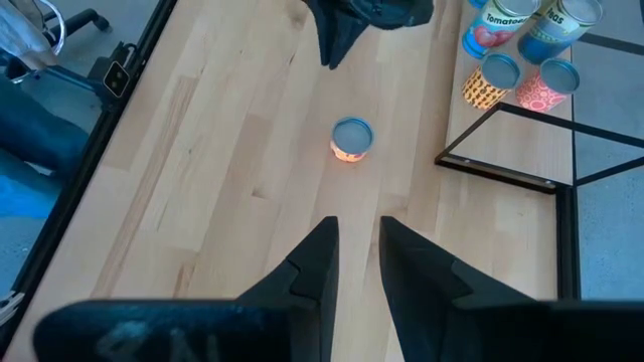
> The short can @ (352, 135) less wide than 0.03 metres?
No
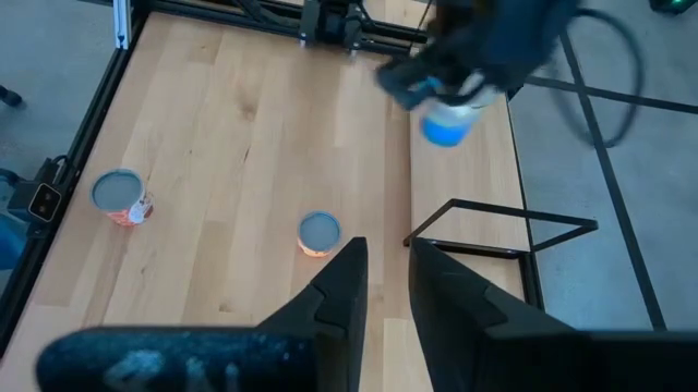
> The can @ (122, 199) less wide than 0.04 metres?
No
